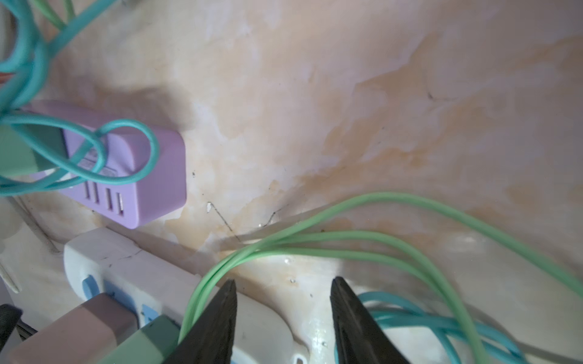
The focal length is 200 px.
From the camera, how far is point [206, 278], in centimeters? about 12.0 cm
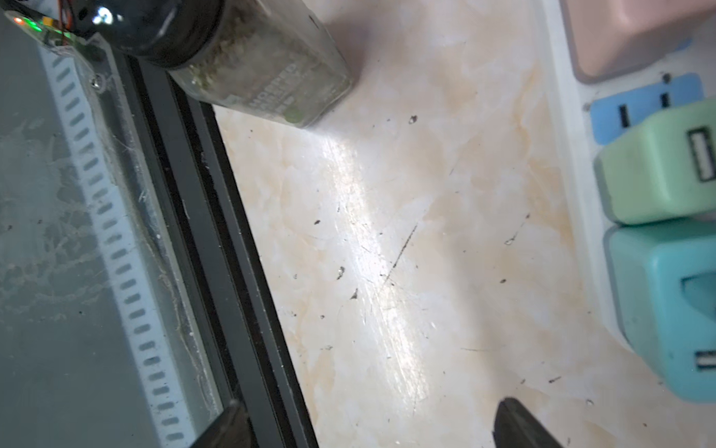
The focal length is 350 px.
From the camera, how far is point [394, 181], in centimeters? about 18.6 cm
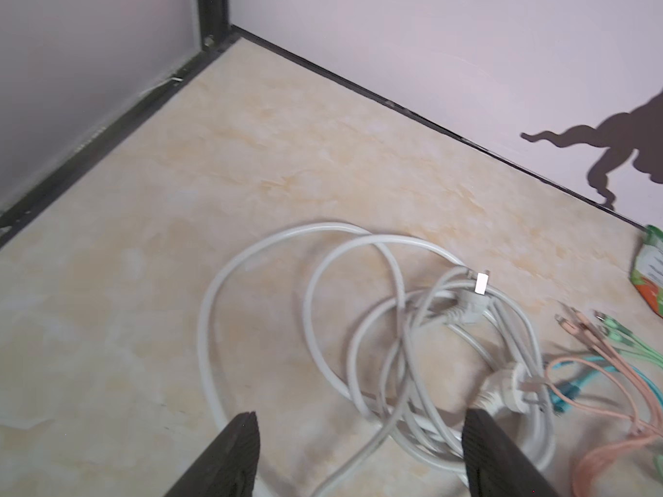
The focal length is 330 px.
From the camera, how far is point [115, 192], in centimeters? about 28.3 cm
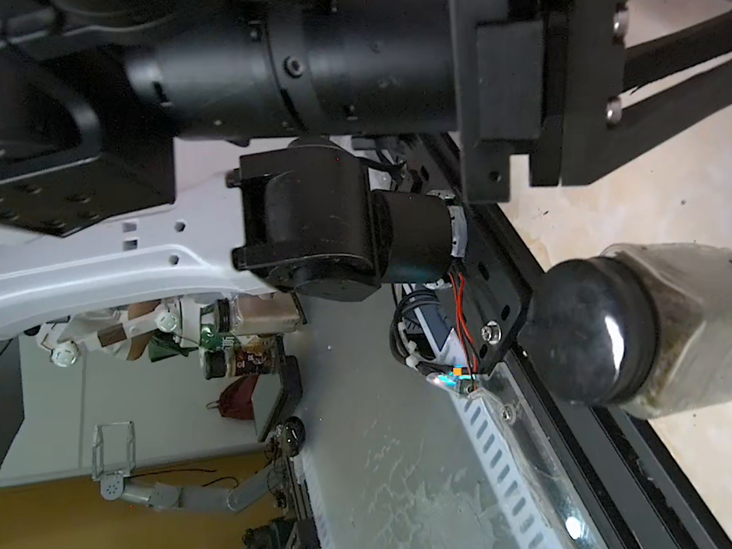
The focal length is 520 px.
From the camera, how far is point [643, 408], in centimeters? about 14.6 cm
